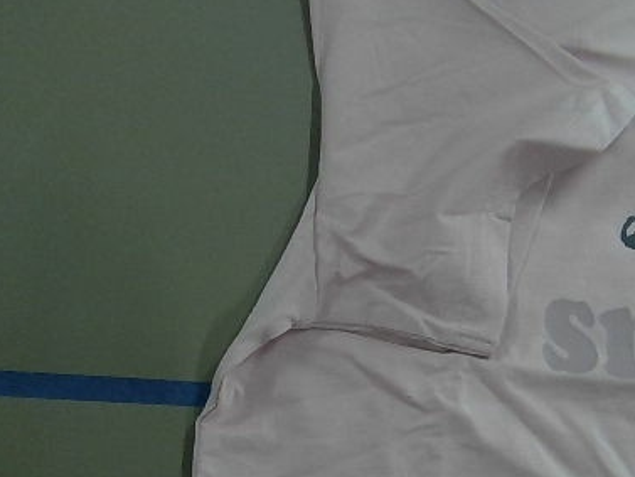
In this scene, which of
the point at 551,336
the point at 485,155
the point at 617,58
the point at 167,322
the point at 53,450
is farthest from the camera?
the point at 617,58

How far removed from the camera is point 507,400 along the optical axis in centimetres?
33.1

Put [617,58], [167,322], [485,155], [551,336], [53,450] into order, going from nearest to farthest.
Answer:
[53,450] < [167,322] < [551,336] < [485,155] < [617,58]

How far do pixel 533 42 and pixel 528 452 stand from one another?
20.2cm

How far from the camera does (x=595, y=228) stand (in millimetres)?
368

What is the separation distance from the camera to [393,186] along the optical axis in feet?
1.167

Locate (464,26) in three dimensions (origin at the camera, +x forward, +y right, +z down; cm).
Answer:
(39.3, 7.3, -10.5)

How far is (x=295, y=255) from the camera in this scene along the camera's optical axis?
13.22 inches

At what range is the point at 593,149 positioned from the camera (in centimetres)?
38.0

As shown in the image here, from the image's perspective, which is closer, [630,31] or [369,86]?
[369,86]

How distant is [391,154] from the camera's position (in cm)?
36.2

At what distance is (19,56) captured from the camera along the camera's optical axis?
35.1 centimetres

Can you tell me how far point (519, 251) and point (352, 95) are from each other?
0.347 ft

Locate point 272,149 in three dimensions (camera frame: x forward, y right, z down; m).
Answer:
(0.356, -0.020, -0.040)

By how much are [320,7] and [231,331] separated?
0.164 metres

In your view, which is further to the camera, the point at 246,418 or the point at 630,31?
the point at 630,31

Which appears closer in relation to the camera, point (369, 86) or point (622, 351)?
point (622, 351)

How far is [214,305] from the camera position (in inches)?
12.89

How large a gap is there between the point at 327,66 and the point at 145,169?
98mm

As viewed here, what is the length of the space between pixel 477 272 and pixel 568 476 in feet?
0.313

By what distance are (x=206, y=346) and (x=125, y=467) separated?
57 mm

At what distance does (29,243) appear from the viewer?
1.064 feet

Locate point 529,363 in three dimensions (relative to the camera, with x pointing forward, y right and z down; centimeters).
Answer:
(34.0, 9.3, 5.5)
